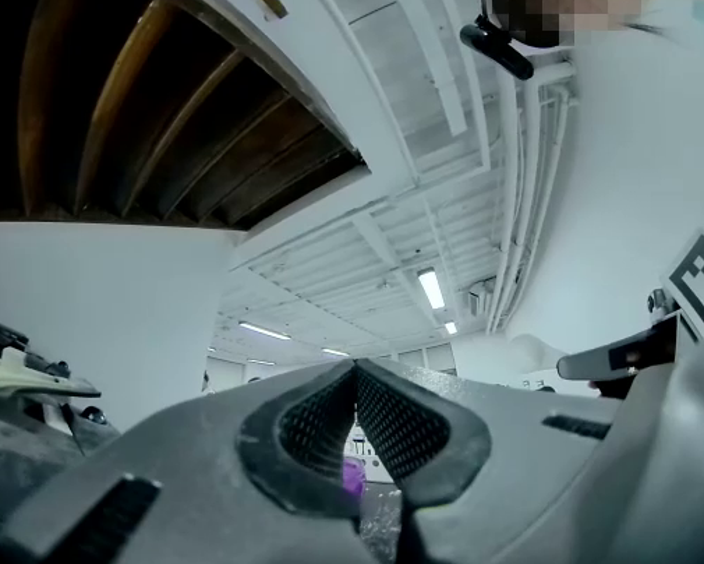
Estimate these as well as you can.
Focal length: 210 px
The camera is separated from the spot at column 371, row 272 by 275 cm.
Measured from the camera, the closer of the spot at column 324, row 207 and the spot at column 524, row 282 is the spot at column 324, row 207.
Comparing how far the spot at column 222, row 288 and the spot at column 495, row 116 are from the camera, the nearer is the spot at column 495, row 116.
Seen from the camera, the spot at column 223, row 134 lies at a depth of 70 cm.
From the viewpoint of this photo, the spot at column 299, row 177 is 125 cm away.
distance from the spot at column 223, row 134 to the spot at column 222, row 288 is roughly 125 cm
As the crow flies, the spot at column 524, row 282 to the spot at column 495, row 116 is 241 cm.
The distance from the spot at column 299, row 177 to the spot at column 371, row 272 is 171 cm.
